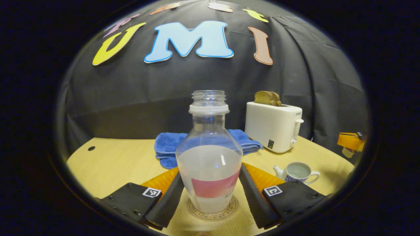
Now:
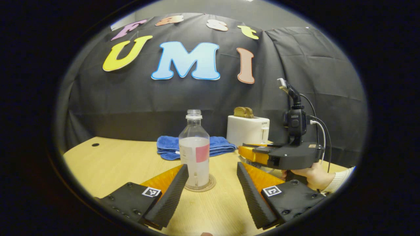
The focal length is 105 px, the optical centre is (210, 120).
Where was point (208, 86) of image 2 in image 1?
[218, 65]
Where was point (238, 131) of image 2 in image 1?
[262, 124]
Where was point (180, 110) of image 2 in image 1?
[183, 98]
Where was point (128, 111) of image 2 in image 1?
[121, 105]
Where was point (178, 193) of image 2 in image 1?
on the gripper
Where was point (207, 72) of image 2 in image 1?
[217, 48]
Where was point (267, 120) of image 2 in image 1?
[300, 109]
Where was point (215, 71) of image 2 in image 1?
[226, 47]
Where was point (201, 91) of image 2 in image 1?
[211, 72]
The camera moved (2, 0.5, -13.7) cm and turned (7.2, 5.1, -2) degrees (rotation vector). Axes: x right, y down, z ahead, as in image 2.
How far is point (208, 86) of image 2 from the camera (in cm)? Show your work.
Same point in image 1: (218, 65)
Lens distortion: too large to triangulate
Estimated depth: about 55.7 cm
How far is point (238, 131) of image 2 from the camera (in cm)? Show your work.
Same point in image 1: (262, 124)
Lens distortion: too large to triangulate
Estimated depth: about 49.2 cm
